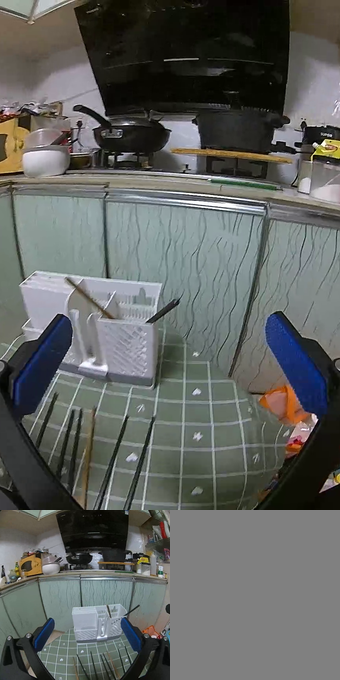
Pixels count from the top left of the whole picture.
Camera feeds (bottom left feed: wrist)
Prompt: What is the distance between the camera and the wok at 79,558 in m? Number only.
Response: 0.779

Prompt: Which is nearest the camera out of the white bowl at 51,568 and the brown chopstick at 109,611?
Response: brown chopstick

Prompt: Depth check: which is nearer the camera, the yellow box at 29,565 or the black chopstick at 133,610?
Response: black chopstick

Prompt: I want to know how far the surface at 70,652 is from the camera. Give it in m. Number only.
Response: 0.313

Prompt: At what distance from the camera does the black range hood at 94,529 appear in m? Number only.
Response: 0.765

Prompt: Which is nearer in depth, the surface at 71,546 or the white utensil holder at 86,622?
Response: white utensil holder at 86,622

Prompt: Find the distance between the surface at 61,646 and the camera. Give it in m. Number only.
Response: 0.345

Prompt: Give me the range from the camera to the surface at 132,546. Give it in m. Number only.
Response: 0.916

